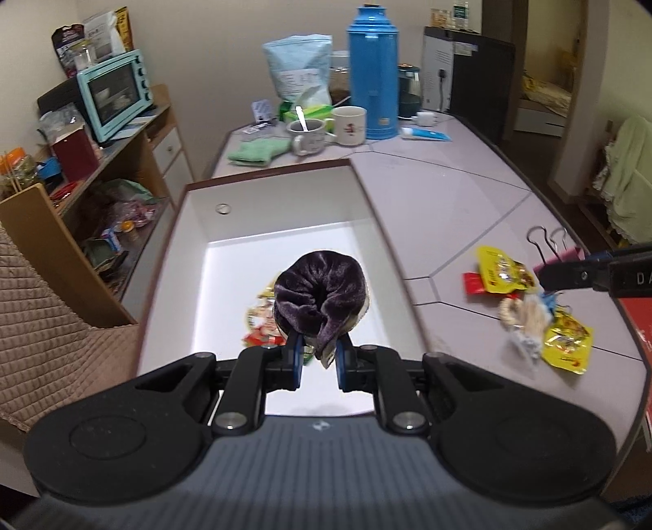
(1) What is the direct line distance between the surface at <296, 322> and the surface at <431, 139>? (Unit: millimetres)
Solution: 751 millimetres.
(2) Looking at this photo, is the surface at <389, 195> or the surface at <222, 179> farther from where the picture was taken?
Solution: The surface at <389, 195>.
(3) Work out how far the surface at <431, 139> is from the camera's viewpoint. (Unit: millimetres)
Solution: 721 millimetres.
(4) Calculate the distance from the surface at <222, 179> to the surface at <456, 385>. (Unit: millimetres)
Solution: 416 millimetres.
